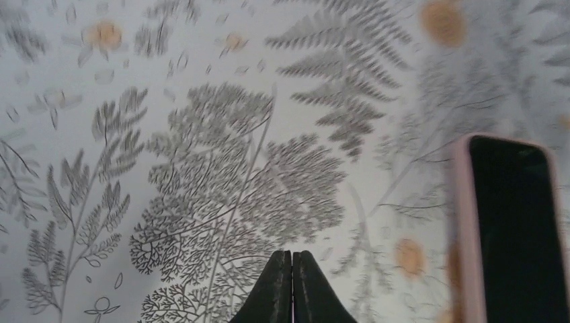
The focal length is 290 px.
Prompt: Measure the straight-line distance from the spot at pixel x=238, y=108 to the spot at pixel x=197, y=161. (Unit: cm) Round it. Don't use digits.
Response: Four centimetres.

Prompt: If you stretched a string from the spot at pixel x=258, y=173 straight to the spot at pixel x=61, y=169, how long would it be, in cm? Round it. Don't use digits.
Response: Nine centimetres.

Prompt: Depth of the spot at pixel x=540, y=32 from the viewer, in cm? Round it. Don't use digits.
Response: Twenty-five centimetres.

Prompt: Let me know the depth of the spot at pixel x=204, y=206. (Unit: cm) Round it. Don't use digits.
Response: Fifteen centimetres.

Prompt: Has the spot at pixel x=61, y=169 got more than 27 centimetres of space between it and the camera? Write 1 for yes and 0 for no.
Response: 0

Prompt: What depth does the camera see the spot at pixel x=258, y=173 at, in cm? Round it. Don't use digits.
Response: Sixteen centimetres.

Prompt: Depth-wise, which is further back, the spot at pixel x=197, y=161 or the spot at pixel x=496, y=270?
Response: The spot at pixel x=496, y=270.

